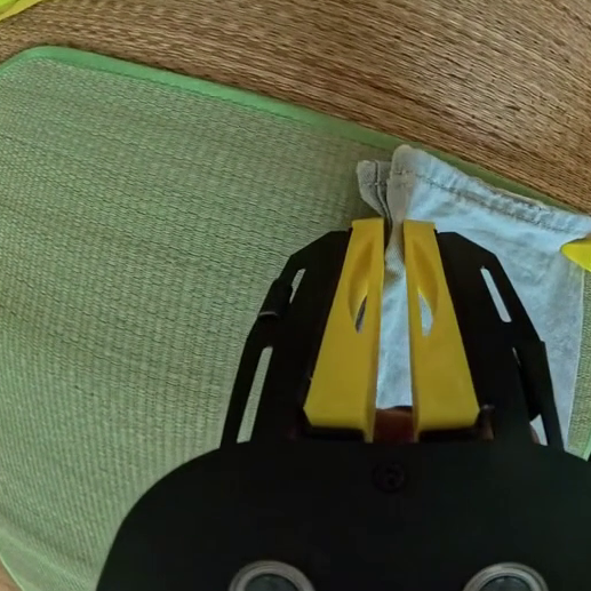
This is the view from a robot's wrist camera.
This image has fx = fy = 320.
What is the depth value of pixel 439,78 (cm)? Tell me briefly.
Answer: Somewhere near 26 cm.
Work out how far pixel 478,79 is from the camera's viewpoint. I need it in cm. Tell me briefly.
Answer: About 26 cm.
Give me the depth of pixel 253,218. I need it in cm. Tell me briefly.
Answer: Close to 28 cm.
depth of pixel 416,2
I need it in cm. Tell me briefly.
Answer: Somewhere near 25 cm.
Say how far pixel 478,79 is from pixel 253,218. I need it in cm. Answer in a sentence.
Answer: I'd say 29 cm.
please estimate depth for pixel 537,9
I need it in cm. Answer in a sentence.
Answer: I'd say 24 cm.
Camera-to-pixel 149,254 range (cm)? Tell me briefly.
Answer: Roughly 28 cm.
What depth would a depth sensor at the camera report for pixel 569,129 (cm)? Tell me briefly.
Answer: 26 cm, roughly.
